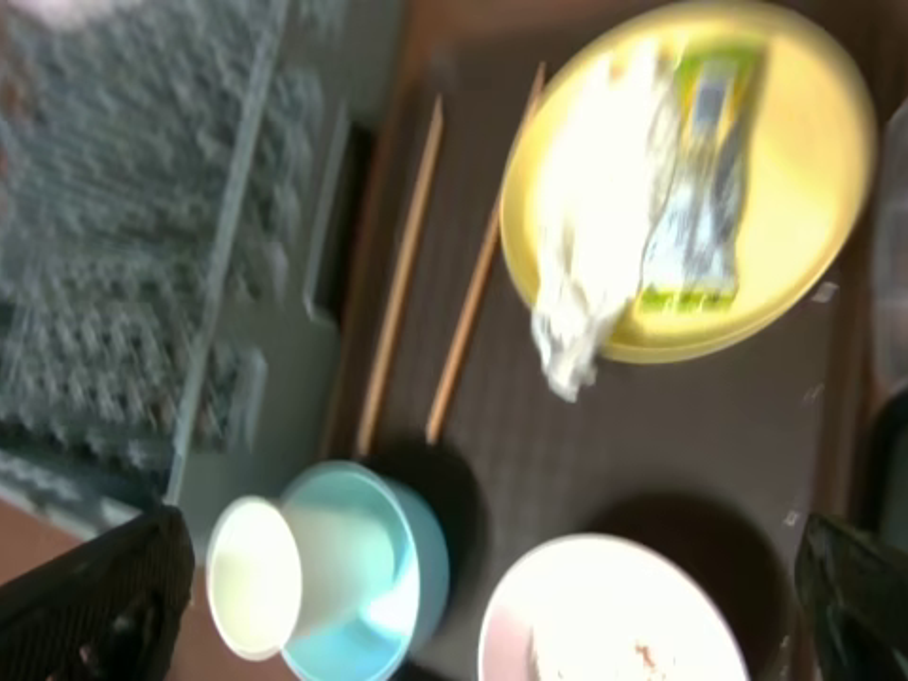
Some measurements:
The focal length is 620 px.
Relative to the white cup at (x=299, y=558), is steering to the right a move toward or away from it? away from
If a marble started at the white cup and rolled straight toward the left edge of the photo, would it cross the photo's centre line? no
